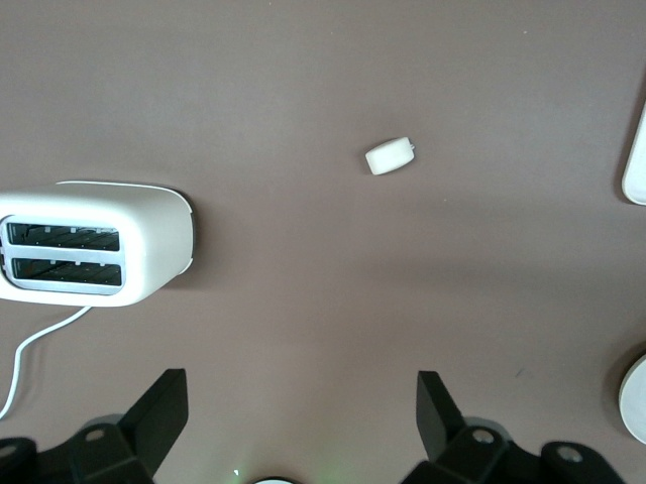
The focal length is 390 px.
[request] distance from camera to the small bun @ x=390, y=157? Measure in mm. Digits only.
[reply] 534
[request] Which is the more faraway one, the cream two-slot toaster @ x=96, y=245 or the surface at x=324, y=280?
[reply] surface at x=324, y=280
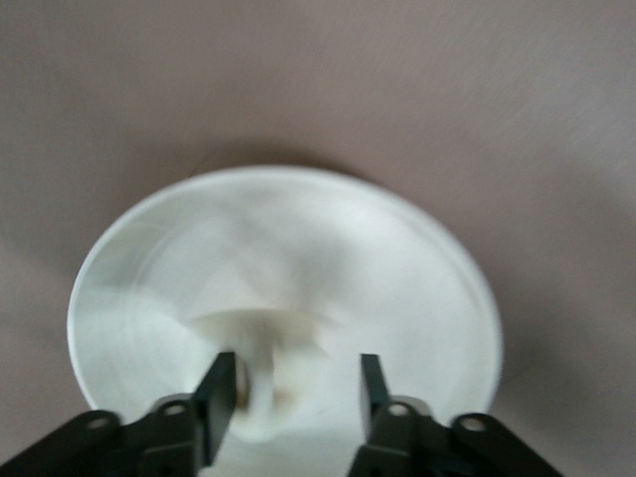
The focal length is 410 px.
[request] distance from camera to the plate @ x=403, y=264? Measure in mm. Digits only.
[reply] 185
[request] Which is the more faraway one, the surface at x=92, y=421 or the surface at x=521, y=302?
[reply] surface at x=521, y=302
